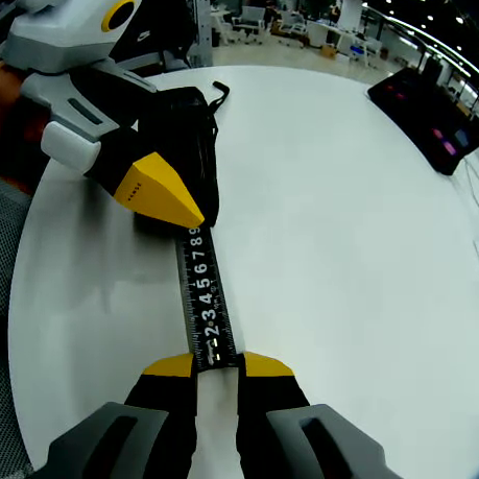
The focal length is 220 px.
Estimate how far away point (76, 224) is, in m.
0.174
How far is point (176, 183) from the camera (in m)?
0.119
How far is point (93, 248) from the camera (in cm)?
16.2
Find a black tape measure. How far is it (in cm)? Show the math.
Pixel: (208, 321)
Endpoints: (184, 303), (224, 295)
Apparent size = √((224 − 184)² + (303 − 295)²) = 41 px
Actual size ≈ 2.3 cm
Depth = focal length × actual size / apparent size = 220 × 2.3 / 41 = 12.3 cm
